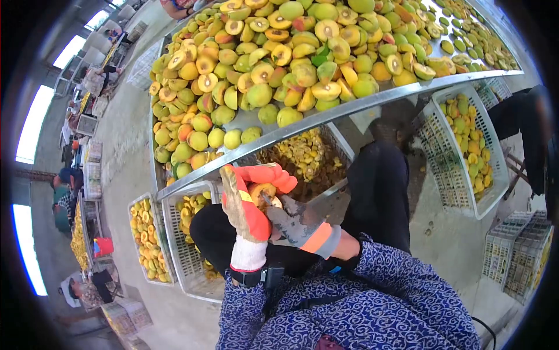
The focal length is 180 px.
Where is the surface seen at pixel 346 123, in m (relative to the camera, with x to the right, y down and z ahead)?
(0.289, -0.269, 0.798)

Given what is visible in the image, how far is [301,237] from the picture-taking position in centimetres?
27.5

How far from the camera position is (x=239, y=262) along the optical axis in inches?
11.05

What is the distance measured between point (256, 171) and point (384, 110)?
78.7cm

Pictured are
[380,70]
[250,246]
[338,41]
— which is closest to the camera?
[250,246]

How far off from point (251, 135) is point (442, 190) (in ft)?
2.82

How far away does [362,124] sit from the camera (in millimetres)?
772

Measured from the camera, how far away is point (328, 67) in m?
0.32

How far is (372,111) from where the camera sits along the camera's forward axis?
30.14 inches

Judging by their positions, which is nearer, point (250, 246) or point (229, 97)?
point (250, 246)

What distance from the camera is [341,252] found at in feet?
0.92

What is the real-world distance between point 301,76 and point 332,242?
1.118 ft

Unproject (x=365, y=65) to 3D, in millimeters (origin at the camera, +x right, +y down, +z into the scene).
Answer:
(208, -300, 368)

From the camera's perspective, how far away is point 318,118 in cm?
38.2

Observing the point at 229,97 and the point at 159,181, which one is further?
the point at 159,181

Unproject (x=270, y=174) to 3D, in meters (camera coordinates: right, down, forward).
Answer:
(-0.024, -0.008, 0.280)

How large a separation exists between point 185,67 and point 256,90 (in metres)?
0.26

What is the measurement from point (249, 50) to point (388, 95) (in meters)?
0.37

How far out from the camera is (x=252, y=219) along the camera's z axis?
266mm

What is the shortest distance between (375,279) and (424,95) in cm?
94.0

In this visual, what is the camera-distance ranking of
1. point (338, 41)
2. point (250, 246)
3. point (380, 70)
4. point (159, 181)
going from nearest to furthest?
1. point (250, 246)
2. point (338, 41)
3. point (380, 70)
4. point (159, 181)

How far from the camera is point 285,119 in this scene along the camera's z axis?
41.8 centimetres

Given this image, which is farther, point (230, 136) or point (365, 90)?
point (230, 136)
